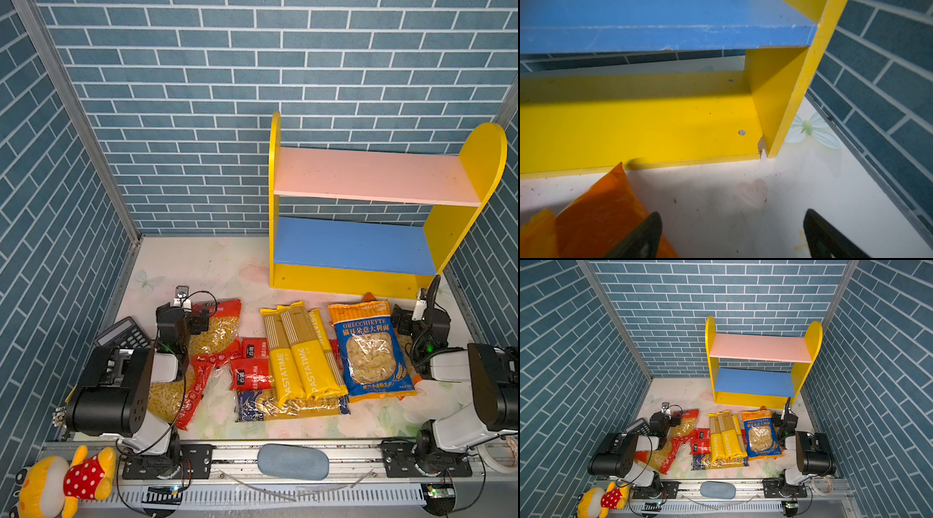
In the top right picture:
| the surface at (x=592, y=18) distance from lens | 87 mm |
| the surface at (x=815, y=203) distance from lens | 165 mm |
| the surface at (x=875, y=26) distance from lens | 218 mm |
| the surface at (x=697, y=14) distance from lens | 99 mm |
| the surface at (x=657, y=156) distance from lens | 183 mm |
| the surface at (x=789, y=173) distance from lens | 186 mm |
